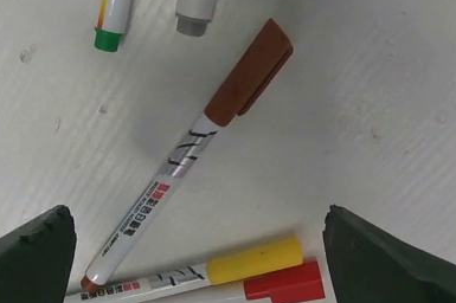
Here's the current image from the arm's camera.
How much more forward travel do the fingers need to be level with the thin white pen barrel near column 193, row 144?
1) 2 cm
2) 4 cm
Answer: 2)
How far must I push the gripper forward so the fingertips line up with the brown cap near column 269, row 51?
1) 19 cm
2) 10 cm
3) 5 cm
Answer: 3)
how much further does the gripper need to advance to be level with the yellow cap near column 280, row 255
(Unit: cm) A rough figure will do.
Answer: 1 cm
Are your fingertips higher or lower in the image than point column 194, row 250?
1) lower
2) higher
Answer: 2)
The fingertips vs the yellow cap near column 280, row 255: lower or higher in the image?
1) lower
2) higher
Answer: 2)
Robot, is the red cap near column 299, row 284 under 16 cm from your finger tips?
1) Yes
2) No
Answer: 1)
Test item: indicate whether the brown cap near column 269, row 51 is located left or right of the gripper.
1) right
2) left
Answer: 1)
